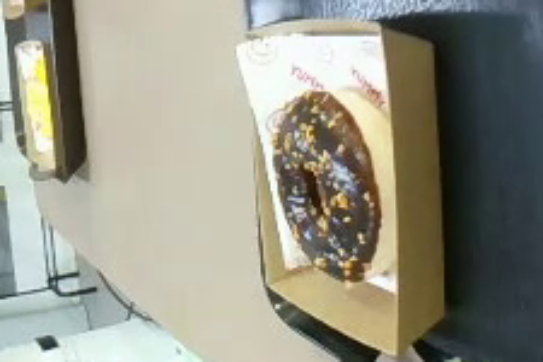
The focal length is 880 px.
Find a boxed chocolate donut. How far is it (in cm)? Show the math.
Location: (343, 92)
Endpoints: (333, 23), (349, 334)
Size in the image = √((349 - 333)² + (334 - 23)²) = 311 px
True size ≈ 14.9 cm
Depth = focal length · true size / size in the image = 880 · 14.9 / 311 = 42.2 cm
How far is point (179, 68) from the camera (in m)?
0.666
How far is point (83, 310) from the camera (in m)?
4.742
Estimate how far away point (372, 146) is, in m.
0.376
